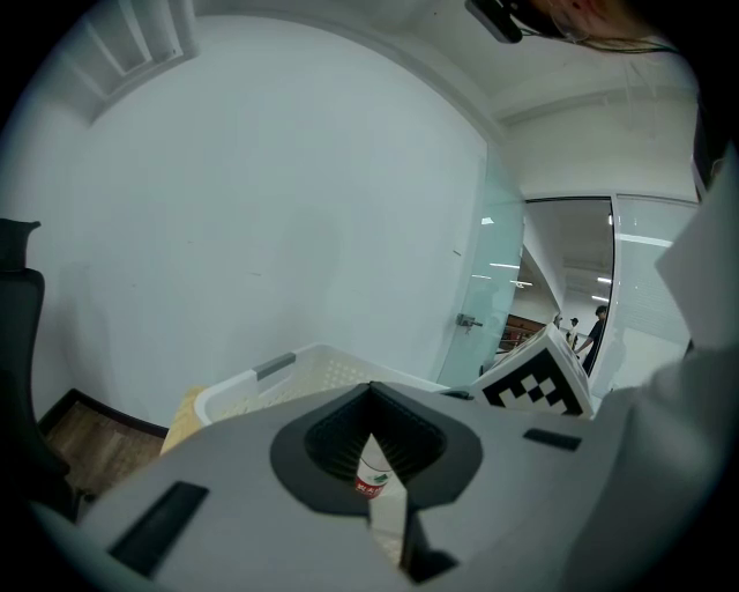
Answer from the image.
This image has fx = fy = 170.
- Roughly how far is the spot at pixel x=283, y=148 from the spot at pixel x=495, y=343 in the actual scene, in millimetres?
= 2004
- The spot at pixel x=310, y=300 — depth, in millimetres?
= 696
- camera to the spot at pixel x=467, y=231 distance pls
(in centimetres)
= 102.6
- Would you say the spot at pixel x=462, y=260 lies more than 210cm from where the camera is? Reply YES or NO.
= NO.
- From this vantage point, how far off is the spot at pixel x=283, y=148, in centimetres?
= 50.8
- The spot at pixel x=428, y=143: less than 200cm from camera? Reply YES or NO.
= YES.
